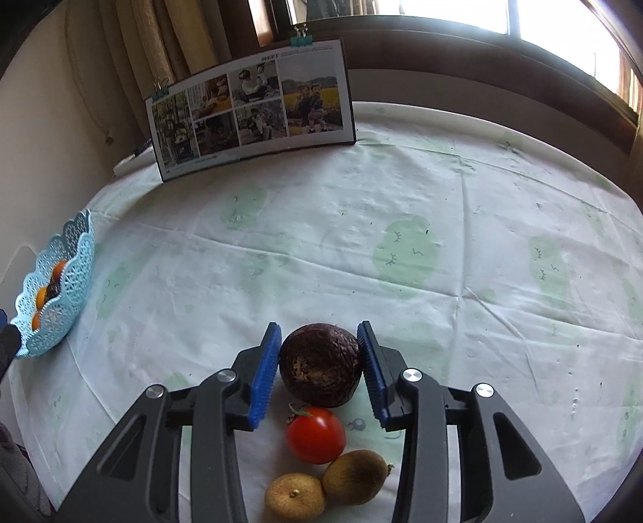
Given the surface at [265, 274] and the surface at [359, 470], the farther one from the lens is the surface at [265, 274].
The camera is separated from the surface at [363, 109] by 311 mm.
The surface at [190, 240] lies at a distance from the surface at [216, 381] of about 169 mm.
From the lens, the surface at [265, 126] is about 270 mm away.
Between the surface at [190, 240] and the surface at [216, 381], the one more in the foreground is the surface at [216, 381].
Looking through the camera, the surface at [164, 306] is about 161 mm away.
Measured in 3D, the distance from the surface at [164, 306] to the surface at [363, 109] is 354 mm.
